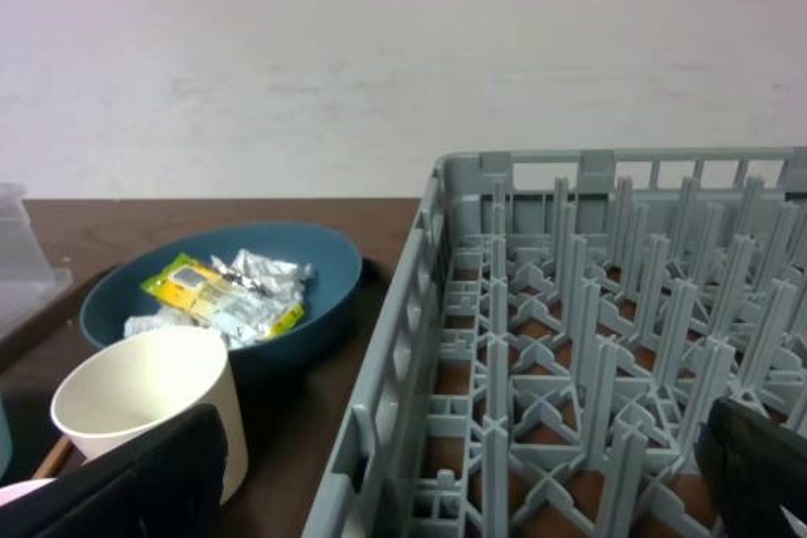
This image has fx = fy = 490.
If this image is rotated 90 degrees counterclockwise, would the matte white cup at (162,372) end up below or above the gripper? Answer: below
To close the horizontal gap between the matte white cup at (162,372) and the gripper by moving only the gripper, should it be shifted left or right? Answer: left
